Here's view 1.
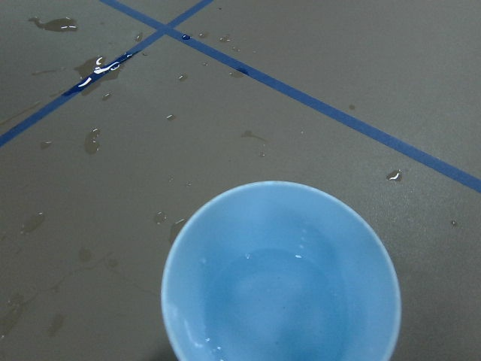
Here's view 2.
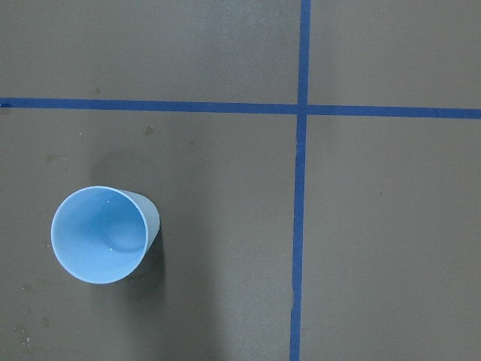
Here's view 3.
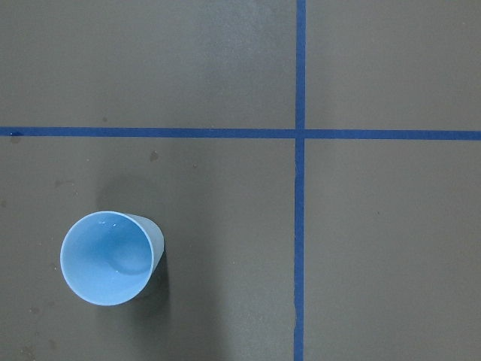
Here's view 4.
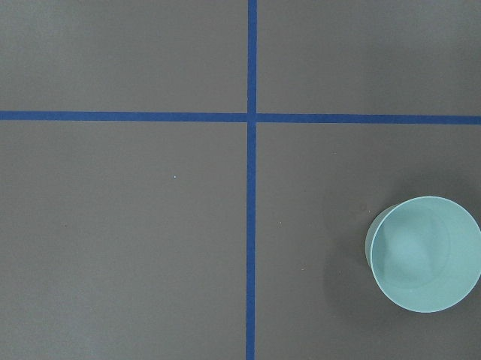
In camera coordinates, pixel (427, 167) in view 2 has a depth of 353 millimetres.
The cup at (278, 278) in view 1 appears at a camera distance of 183 millimetres.
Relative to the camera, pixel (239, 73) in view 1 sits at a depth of 293 millimetres.
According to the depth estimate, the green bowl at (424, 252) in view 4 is 403 millimetres from the camera.
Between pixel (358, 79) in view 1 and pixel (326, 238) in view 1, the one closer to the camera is pixel (326, 238) in view 1.
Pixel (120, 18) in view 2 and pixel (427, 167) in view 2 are 346 millimetres apart.
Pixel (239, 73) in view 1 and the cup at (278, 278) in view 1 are 180 millimetres apart.
